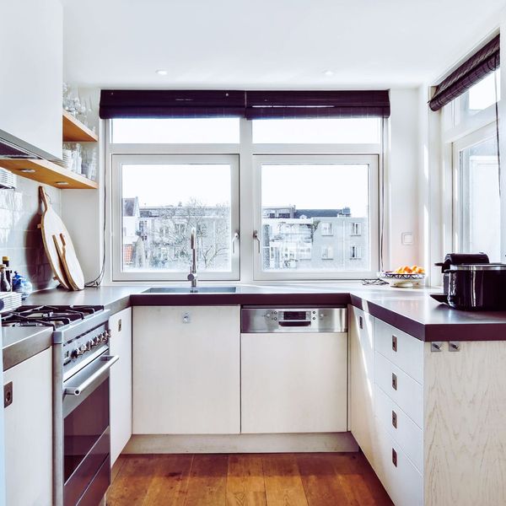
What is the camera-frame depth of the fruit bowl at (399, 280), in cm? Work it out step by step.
Opposite edges: (380, 278), (424, 280)
Actual size across the line of sight: about 27.8 cm
Size in pixels = sqrt((424 - 380)^2 + (280 - 278)^2) = 44 px
Focal length: about 450 px
Depth = focal length * actual size / size in pixels = 450 * 27.8 / 44 = 284.3 cm
